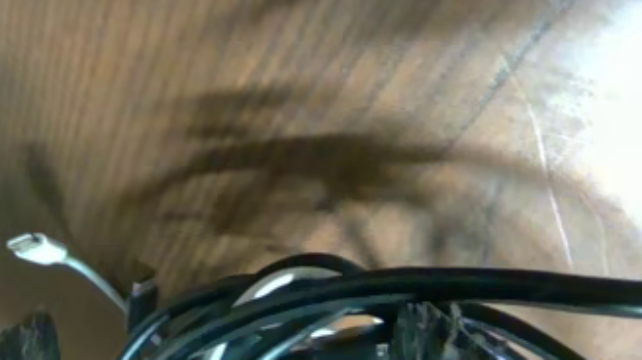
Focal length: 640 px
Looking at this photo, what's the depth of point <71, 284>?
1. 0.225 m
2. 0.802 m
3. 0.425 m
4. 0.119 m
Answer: 1
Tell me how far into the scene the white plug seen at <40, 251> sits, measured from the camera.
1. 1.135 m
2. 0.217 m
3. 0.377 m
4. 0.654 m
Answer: 2
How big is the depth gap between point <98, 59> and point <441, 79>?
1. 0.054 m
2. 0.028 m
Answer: 2
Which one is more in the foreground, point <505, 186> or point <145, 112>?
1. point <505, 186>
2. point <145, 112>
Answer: 1
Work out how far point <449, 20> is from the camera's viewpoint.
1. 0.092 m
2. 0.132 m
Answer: 2
